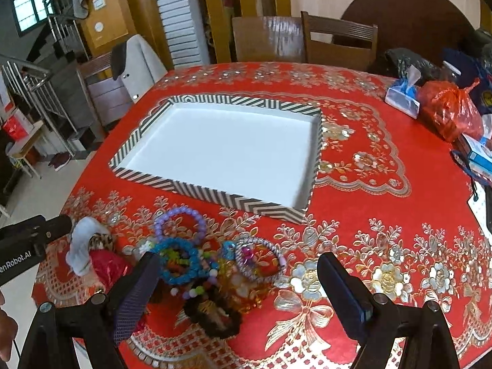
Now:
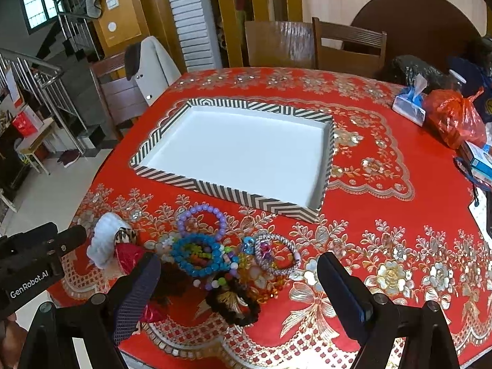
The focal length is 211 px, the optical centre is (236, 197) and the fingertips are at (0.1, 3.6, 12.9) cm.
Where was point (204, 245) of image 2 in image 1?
[181, 251]
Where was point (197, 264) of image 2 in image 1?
[175, 270]
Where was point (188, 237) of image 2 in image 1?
[165, 242]
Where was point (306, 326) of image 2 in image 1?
[293, 337]
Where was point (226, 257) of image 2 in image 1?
[204, 263]
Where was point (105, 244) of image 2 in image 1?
[82, 251]
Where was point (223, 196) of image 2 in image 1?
[202, 197]
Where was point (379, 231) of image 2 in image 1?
[374, 231]
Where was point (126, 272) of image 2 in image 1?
[101, 280]
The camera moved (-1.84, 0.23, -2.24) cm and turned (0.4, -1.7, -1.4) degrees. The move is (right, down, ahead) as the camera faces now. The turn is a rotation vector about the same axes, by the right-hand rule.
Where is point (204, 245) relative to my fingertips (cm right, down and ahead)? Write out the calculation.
In image 1: (181, 251)
Lens distortion: too large to triangulate
Depth ≈ 27.0 cm
Right of the camera ≈ -4.2 cm
Down from the camera ≈ 6.4 cm
Offset = (right, down, depth) - fingertips = (-4.2, 6.4, 27.0) - (0.1, 3.6, 12.9) = (-4.3, 2.8, 14.1) cm
Between the fingers? no
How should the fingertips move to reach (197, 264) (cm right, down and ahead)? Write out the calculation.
In image 1: (175, 270)
Lens distortion: too large to triangulate
Depth ≈ 25.3 cm
Right of the camera ≈ -4.8 cm
Down from the camera ≈ 8.4 cm
Offset = (right, down, depth) - fingertips = (-4.8, 8.4, 25.3) - (0.1, 3.6, 12.9) = (-4.9, 4.8, 12.4) cm
Between the fingers? no
